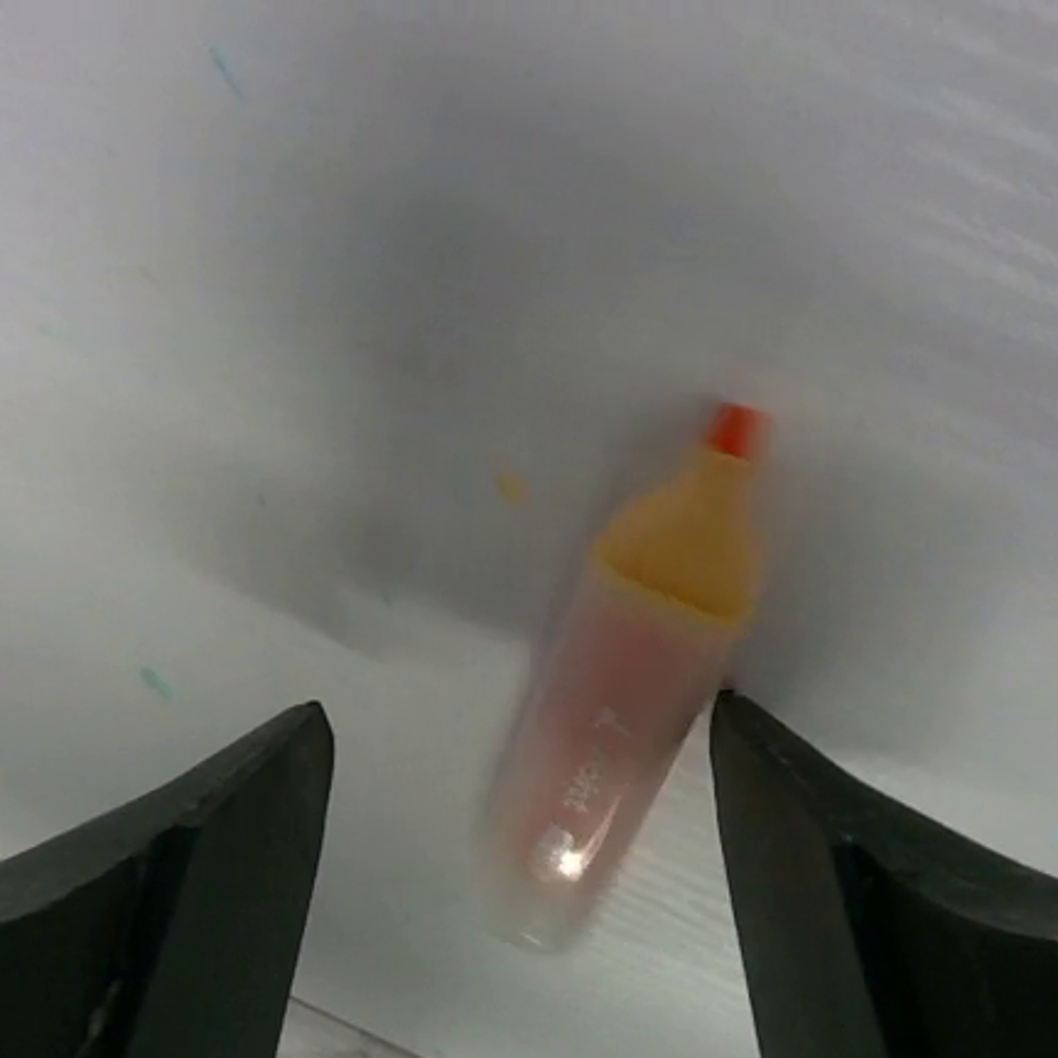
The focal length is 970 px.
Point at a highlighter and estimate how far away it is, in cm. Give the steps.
Pixel: (673, 578)
Edges: (554, 641), (706, 706)
Apparent span = √((706 − 554)² + (706 − 641)²) = 165 px
Actual span ≈ 2.4 cm
Depth = focal length × actual span / apparent span = 970 × 2.4 / 165 = 14.1 cm
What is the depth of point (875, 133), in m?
0.10
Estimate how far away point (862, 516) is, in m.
0.13
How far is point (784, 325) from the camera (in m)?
0.12
